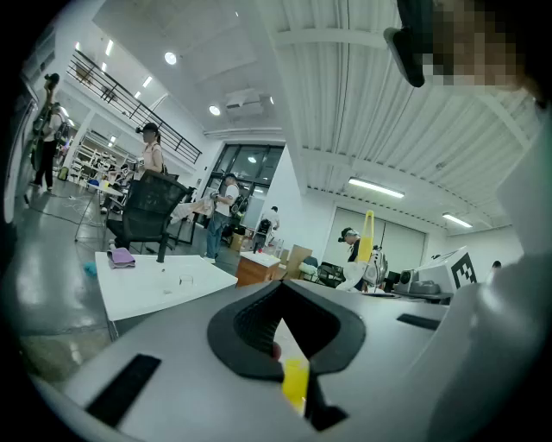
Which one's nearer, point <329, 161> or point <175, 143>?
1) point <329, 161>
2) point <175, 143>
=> 1
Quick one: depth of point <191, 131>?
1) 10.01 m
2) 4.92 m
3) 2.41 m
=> 2
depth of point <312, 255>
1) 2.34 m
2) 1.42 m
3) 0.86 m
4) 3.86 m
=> 4
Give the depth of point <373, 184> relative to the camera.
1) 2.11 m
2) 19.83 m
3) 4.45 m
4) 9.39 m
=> 1
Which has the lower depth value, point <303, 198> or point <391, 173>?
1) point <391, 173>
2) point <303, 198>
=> 1
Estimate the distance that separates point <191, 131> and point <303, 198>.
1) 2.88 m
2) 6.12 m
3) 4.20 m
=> 2
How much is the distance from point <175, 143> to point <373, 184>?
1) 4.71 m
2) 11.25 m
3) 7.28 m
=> 3
